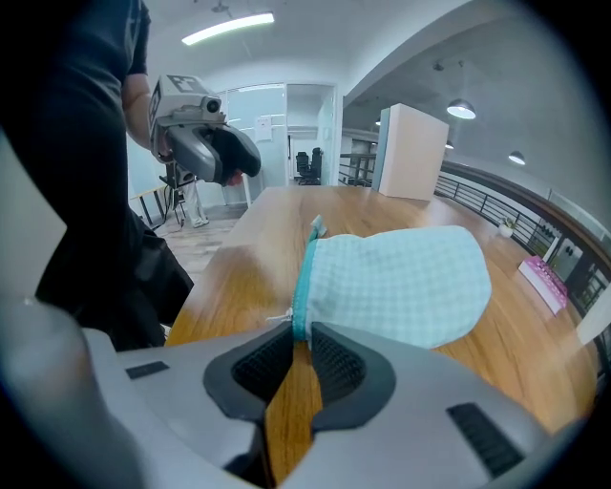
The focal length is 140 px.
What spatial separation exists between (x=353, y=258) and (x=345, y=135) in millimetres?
5438

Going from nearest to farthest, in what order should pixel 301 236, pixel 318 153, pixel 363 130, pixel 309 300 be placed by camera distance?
pixel 309 300 → pixel 301 236 → pixel 318 153 → pixel 363 130

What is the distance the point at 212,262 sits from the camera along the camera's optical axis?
0.619 feet

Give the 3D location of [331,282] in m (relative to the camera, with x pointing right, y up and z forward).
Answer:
(0.025, -0.031, 0.134)

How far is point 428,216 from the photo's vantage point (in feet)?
1.10

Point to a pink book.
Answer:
(546, 282)

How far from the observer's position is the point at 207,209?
2.71 metres

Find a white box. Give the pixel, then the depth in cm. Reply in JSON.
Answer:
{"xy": [410, 144], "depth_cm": 35.5}

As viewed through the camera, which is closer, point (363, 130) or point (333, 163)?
point (333, 163)

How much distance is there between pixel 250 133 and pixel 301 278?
10.806 feet

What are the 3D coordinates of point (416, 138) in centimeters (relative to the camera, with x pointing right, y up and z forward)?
(37.2, 37.6, 33.8)

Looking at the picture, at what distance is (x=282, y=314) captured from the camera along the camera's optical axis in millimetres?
127

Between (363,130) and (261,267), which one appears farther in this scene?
(363,130)

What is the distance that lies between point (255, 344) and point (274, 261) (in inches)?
5.09

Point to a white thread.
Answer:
(278, 318)

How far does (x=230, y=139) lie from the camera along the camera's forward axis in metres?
0.15

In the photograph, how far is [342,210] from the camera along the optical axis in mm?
335

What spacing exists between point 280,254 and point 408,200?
52.3 centimetres

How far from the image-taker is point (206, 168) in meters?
0.11

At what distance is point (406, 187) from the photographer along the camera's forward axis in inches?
17.53
